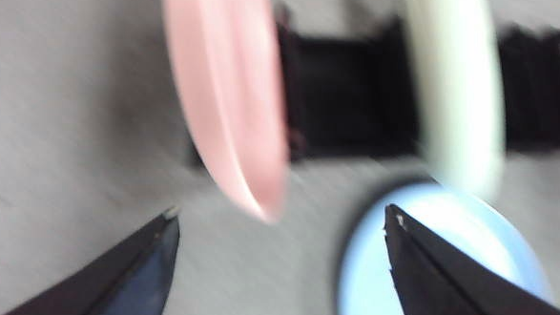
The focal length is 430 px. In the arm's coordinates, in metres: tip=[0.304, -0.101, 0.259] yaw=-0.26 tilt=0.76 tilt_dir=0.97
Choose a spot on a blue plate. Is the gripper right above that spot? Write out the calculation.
Blue plate: at (376, 287)
Where the gripper would land: (193, 255)
Gap right in the image ≈ 0.152 m
Gap up in the image ≈ -0.025 m
Image right, in the arm's axes = (cos(yaw), sin(yaw)) = (cos(-0.26), sin(-0.26)) = (0.966, -0.257)
Image up, in the arm's axes = (-sin(yaw), cos(yaw)) = (0.257, 0.966)
Move = gap right × image right + gap up × image up = 0.152 × (0.966, -0.257) + (-0.025) × (0.257, 0.966) = (0.140, -0.063) m
New position = tip + move = (0.304, -0.101) + (0.140, -0.063) = (0.444, -0.164) m
Distance to move = √(0.140² + (-0.063)²) = 0.154 m
Lined up (within 0.02 m)? 0.154 ≥ 0.02, so no
